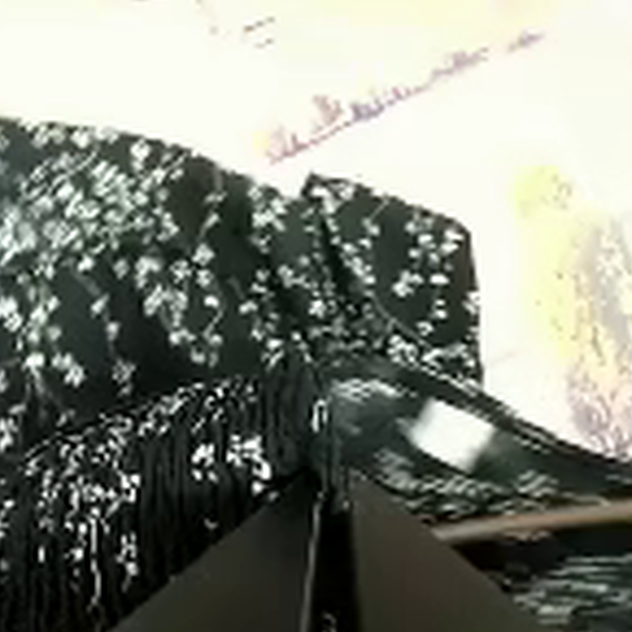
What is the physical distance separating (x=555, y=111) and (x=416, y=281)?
0.244 metres

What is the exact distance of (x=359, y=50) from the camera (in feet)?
2.024

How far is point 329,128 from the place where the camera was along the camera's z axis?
1.895ft

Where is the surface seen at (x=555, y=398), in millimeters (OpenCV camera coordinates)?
(139, 48, 605)

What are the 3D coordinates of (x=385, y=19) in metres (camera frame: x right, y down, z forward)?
(0.043, -0.181, 0.641)

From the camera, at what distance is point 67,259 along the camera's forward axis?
0.453 metres

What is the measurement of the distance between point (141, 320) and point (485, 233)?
247 mm

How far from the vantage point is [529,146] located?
2.245ft

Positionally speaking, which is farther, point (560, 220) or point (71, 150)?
point (560, 220)

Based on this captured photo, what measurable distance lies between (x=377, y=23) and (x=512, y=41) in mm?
127

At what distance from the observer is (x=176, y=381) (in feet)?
1.505

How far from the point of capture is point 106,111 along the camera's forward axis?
491mm

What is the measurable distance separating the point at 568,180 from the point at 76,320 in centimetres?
37.9

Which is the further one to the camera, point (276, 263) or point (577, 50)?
point (577, 50)

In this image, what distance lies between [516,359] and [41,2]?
0.316 m

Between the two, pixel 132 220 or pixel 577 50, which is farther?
pixel 577 50

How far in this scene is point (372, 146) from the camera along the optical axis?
23.39 inches

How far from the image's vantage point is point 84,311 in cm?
45.1

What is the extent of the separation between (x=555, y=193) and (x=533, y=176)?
0.066 feet

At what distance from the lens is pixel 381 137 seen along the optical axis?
0.601 m

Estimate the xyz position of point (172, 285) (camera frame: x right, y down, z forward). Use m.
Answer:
(-0.066, -0.014, 0.478)
